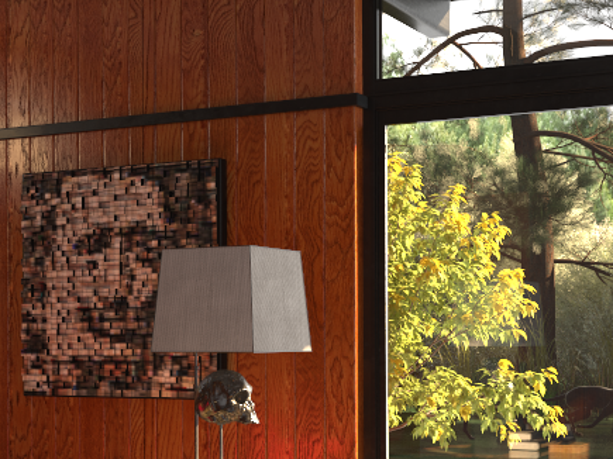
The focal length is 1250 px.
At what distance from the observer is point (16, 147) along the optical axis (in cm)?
506

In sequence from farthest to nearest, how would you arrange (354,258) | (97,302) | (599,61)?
1. (97,302)
2. (354,258)
3. (599,61)

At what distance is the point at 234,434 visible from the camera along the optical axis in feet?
14.7

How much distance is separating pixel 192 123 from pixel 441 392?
137 cm

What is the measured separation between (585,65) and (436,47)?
54cm

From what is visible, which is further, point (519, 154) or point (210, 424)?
point (210, 424)

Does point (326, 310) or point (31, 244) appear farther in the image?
point (31, 244)

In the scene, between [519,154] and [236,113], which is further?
[236,113]

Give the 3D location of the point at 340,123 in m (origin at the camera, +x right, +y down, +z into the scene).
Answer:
(0.12, -0.37, 4.38)

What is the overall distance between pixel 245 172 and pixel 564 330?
129cm

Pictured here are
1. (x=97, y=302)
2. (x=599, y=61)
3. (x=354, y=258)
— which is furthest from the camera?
(x=97, y=302)

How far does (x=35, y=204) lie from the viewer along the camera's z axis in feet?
16.1

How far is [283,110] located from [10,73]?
1.28 m

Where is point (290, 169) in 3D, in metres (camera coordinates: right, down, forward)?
(-0.05, -0.21, 4.46)

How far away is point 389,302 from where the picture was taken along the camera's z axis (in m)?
4.33

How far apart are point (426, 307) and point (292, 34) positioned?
108 centimetres

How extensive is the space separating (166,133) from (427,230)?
1.09 m

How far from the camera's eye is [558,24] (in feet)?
13.5

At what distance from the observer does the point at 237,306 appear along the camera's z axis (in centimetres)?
320

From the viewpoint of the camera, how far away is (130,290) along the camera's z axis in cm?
467

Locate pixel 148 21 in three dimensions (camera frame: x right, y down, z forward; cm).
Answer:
(-59, -77, 480)

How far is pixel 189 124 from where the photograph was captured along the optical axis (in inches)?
184

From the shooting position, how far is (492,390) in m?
4.13
